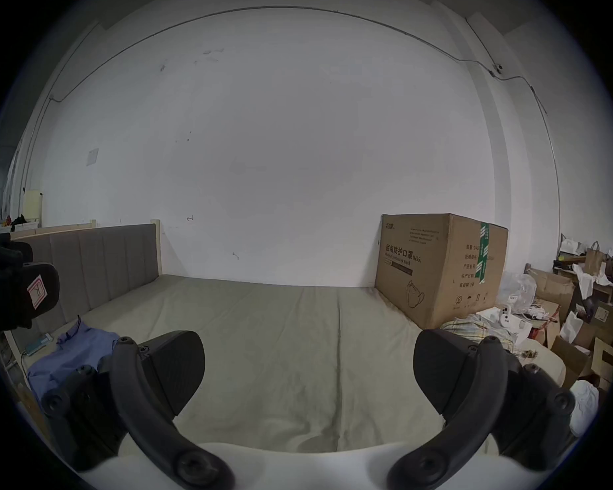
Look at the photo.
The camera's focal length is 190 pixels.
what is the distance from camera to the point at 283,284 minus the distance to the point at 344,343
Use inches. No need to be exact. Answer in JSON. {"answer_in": 23}
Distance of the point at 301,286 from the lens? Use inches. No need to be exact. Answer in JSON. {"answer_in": 45}
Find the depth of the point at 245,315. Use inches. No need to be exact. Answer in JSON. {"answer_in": 28}
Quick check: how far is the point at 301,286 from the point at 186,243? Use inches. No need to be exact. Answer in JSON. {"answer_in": 32}
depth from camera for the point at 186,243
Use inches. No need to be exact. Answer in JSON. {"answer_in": 42}
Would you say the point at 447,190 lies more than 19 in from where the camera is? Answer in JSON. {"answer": true}
